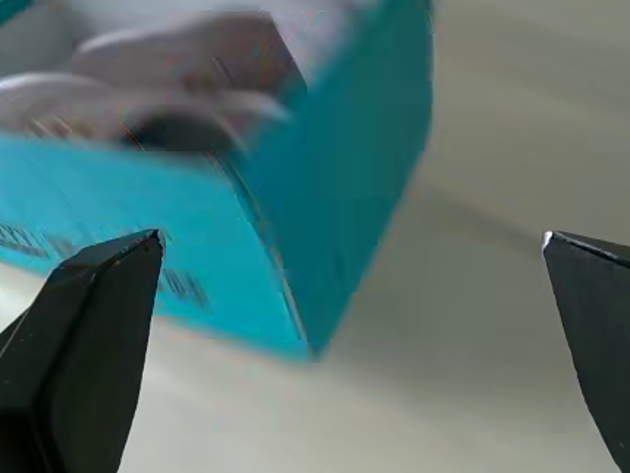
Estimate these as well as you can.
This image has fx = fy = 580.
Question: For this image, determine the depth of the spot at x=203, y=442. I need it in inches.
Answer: around 7.3 in

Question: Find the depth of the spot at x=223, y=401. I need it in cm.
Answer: around 19.3 cm

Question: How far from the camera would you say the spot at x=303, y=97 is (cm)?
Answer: around 14.4 cm

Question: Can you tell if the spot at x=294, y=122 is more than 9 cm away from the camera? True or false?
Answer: true

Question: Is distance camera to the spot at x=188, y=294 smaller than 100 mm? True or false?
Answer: false

